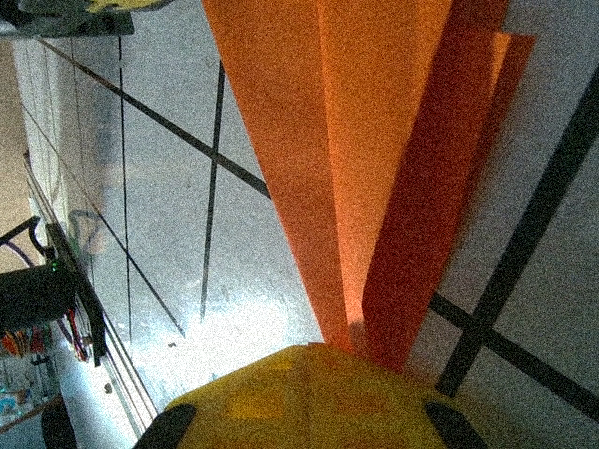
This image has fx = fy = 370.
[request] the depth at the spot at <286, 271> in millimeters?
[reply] 112 millimeters
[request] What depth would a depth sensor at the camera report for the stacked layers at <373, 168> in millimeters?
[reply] 74 millimeters
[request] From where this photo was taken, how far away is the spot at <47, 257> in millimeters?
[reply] 436 millimeters
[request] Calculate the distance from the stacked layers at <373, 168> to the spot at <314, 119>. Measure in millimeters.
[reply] 24 millimeters
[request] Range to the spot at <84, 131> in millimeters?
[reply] 267 millimeters
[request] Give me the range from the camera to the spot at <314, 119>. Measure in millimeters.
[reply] 89 millimeters
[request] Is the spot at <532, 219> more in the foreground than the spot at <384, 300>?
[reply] yes
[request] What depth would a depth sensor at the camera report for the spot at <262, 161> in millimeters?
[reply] 107 millimeters
